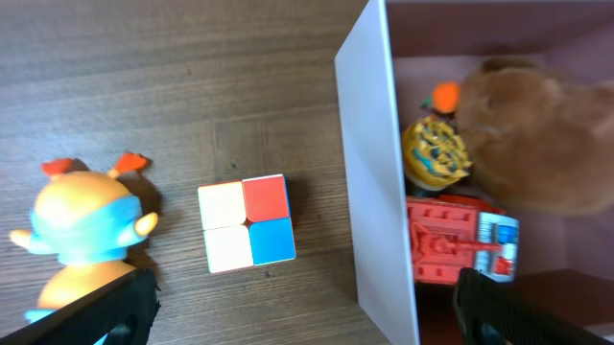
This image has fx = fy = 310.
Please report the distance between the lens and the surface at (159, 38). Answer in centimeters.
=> The range from the camera to the surface at (159, 38) is 22.5 centimetres.
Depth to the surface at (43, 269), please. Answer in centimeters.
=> The surface at (43, 269) lies at roughly 20.7 centimetres from the camera.
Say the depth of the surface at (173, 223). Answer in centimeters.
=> The camera sees the surface at (173, 223) at a depth of 22.1 centimetres.
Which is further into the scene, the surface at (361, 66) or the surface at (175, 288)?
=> Checking the surface at (361, 66) against the surface at (175, 288), the farther from the camera turns out to be the surface at (175, 288).
